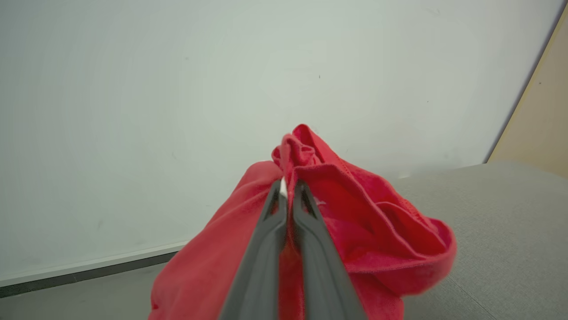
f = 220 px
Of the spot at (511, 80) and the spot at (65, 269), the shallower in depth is the spot at (65, 269).
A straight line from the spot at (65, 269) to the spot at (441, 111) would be 147.5 cm long.
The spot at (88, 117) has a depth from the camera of 45.6 cm.
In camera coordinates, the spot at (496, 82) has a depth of 103.4 cm.
